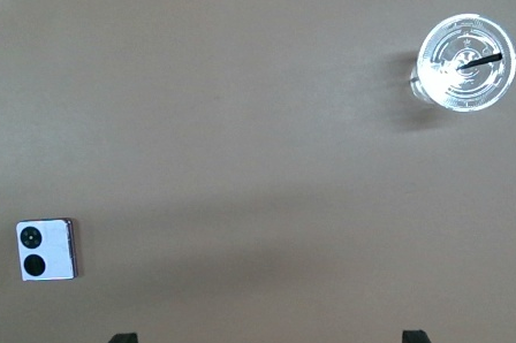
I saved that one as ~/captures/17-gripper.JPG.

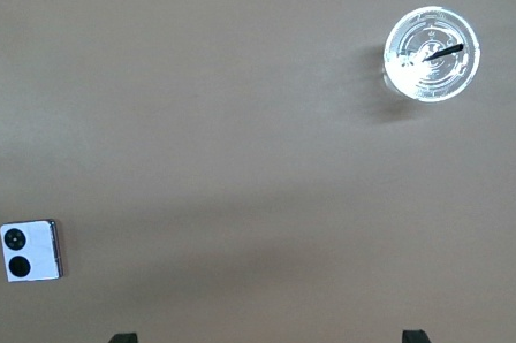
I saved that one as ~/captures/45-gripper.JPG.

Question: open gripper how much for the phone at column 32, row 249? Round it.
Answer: ~8 cm

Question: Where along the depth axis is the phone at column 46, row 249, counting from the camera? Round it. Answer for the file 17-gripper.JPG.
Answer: ~62 cm

